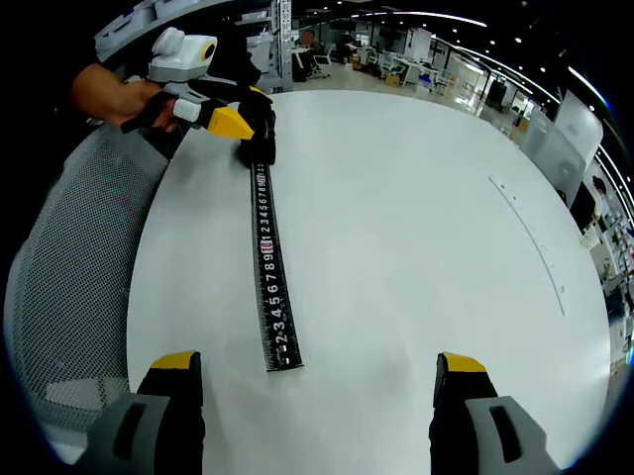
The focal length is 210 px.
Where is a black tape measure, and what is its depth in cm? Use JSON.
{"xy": [280, 345], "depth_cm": 13.2}
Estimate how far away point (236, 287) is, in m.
0.165
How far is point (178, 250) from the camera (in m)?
0.180
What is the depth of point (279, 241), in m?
0.187
